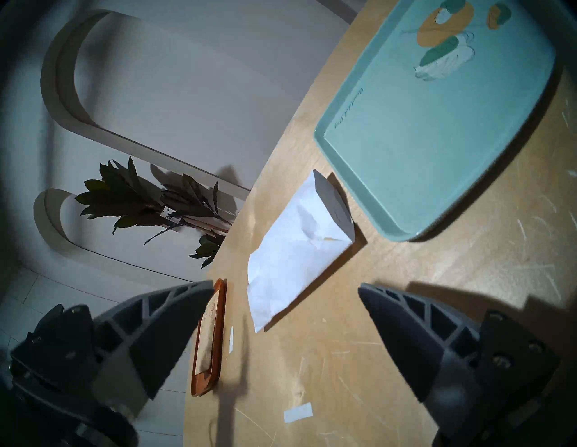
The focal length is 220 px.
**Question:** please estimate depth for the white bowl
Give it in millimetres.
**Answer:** not visible

**Question:** Give the pixel coordinates of a mint tray.
**Answer:** 421,140

**Question:** Give the 3D distance separating pixel 269,128 and pixel 171,397. Give it in millimetres.
**Answer:** 2451

**Question:** Find a white envelope. Give the pixel, then the depth in millimetres.
**Answer:** 296,253, 204 mm

**Question:** Pixel 219,257 or pixel 317,354, farther from camera?
**Answer:** pixel 219,257

